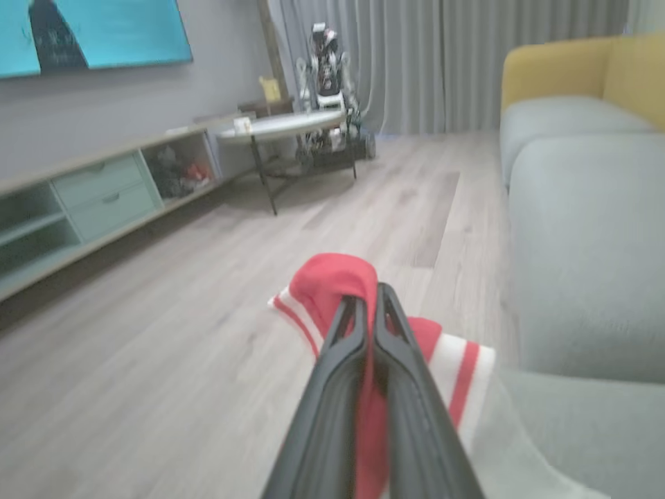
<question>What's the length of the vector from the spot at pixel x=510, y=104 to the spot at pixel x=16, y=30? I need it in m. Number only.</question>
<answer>2.58</answer>
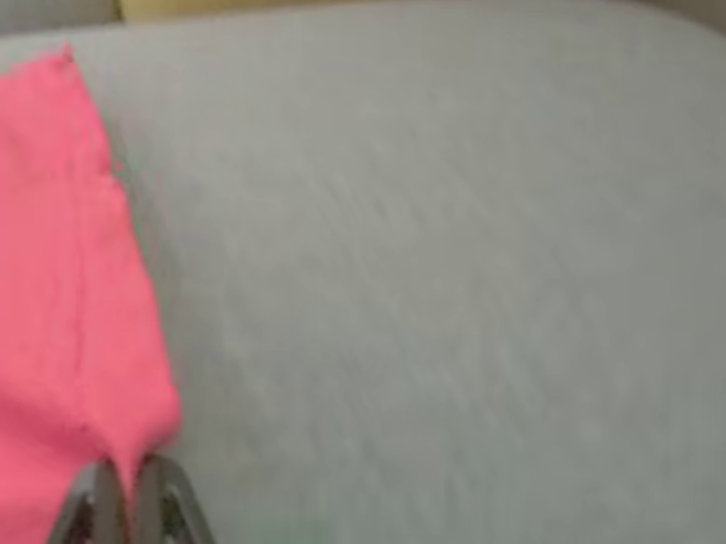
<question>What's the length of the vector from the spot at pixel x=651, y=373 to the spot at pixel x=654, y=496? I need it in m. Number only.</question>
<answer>0.05</answer>
